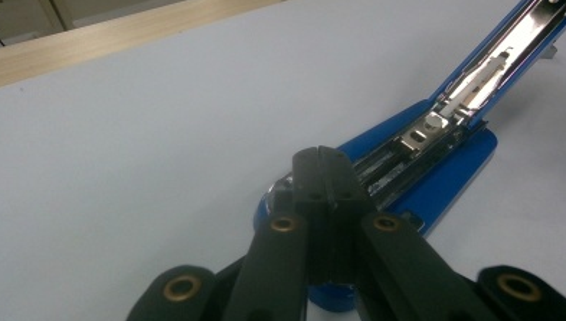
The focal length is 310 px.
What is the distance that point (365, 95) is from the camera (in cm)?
20.2

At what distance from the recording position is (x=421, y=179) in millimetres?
139

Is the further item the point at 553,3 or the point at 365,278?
the point at 553,3

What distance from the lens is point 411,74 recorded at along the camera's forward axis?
0.726 feet

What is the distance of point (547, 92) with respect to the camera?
0.212m

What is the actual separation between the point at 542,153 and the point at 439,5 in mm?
199

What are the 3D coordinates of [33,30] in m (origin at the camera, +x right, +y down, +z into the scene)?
(-0.855, -0.446, 1.070)

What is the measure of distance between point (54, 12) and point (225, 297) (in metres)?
1.395

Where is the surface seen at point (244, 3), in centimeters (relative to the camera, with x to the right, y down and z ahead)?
(-4.2, -17.2, 33.8)

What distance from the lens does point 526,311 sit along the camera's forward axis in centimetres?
5.2

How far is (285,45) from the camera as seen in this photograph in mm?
239

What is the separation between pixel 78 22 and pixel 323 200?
1418 millimetres

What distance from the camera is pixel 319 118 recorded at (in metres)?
0.185

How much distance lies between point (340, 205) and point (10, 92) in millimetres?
214

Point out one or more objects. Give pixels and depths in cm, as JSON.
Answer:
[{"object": "stapler", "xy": [442, 161], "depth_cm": 14.8}]

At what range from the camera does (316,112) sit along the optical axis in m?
0.188

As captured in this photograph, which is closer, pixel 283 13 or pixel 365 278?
pixel 365 278

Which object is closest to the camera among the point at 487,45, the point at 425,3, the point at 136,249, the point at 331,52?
the point at 136,249
